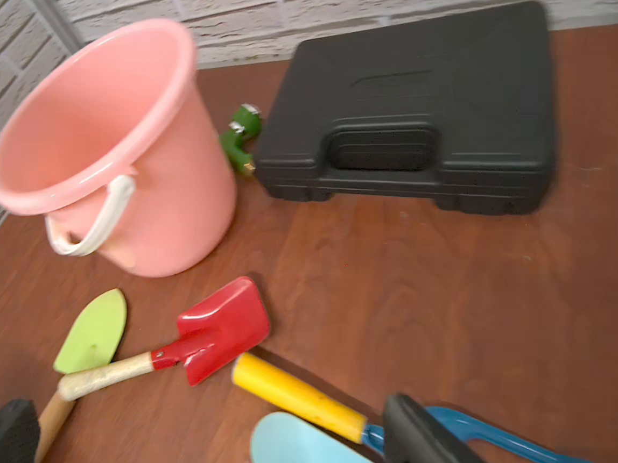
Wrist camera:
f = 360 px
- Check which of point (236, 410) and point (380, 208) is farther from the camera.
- Point (380, 208)
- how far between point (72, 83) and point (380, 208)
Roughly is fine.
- 35 cm
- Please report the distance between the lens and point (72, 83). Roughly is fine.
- 35 cm
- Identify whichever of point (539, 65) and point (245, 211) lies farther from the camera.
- Point (245, 211)
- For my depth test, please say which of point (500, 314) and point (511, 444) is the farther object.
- Point (500, 314)
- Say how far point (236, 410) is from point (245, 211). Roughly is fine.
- 19 cm
